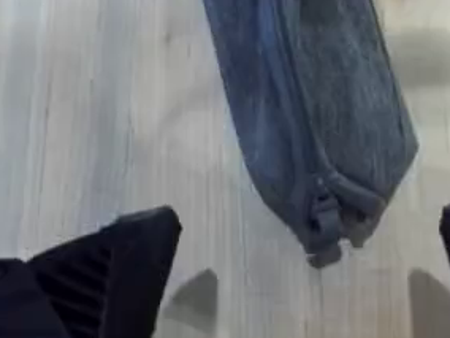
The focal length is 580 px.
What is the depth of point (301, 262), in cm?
29.1
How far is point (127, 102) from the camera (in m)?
0.309
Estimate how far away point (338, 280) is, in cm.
28.9
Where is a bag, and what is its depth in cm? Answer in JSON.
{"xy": [308, 80], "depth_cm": 23.1}
